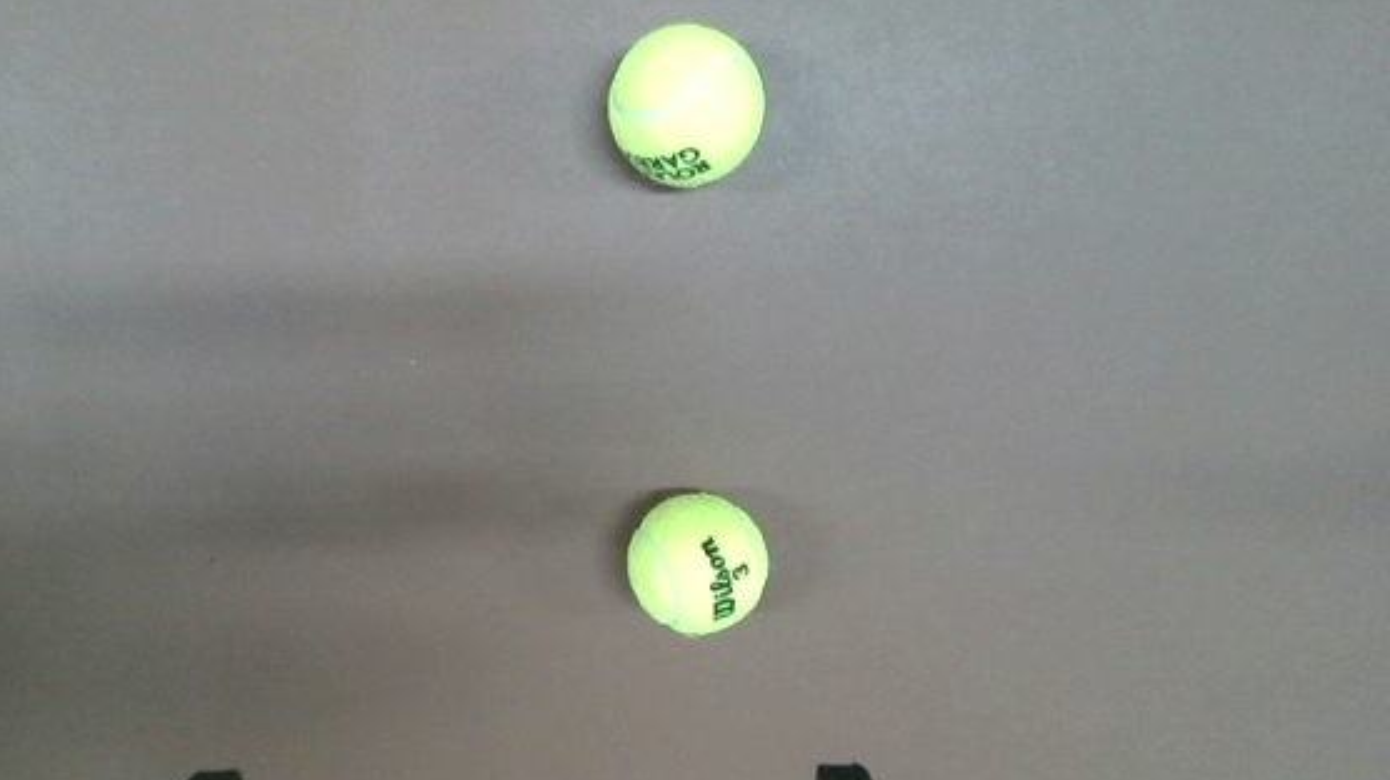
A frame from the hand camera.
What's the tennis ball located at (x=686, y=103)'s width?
6.6 centimetres
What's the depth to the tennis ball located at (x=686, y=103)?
40.0 centimetres
